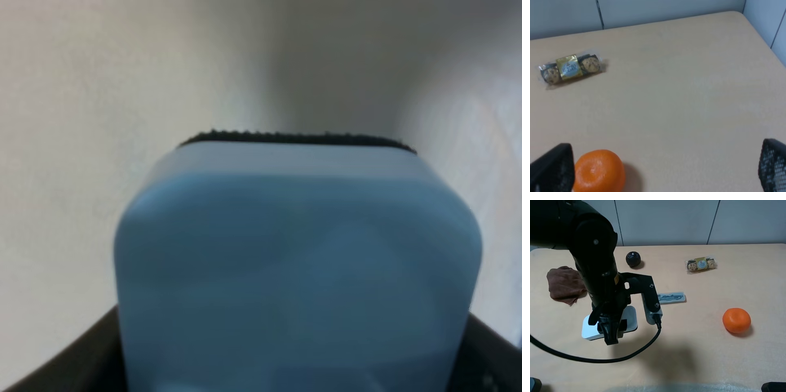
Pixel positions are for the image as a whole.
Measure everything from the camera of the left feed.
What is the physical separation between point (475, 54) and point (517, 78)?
16mm

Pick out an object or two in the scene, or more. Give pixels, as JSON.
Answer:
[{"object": "dark ridged strip", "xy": [298, 137]}]

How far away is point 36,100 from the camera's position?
0.561 feet

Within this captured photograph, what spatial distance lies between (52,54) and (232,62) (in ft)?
0.196

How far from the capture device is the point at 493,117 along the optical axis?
0.163 meters

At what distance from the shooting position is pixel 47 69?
0.549 feet

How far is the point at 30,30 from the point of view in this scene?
6.43 inches

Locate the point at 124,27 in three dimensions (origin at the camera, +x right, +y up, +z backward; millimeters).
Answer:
(-44, 53, -161)

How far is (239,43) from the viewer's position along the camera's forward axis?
0.160 meters

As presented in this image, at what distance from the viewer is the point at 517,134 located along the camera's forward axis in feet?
0.538

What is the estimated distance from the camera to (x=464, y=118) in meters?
0.164

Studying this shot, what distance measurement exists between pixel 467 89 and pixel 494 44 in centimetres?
1.5

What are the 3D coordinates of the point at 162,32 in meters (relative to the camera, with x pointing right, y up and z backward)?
(-0.031, 0.052, -0.161)

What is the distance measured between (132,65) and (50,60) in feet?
0.090

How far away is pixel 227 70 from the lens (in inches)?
6.43
